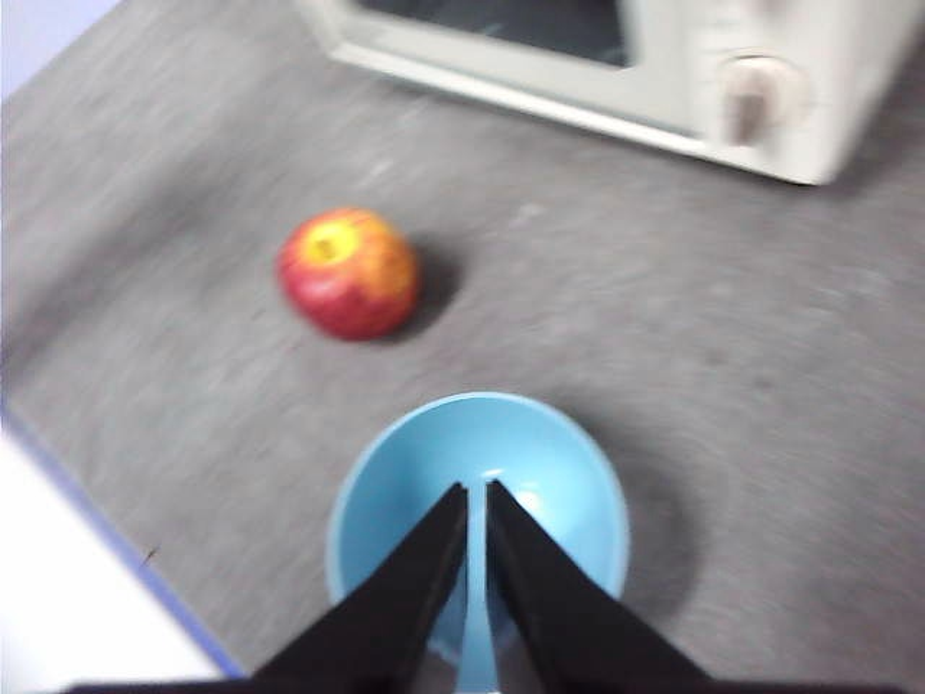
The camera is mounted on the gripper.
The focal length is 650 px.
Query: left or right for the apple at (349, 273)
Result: left
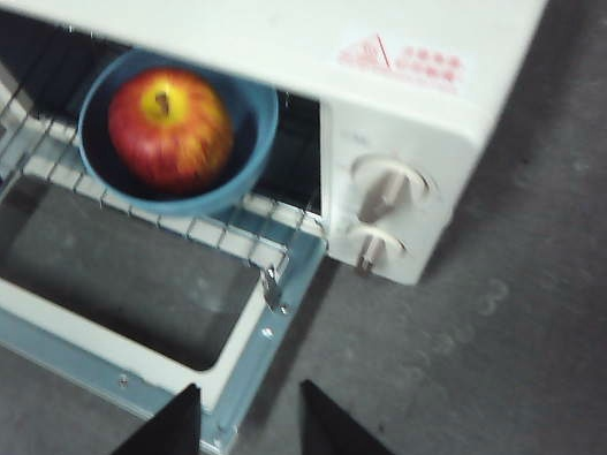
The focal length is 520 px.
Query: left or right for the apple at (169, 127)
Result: left
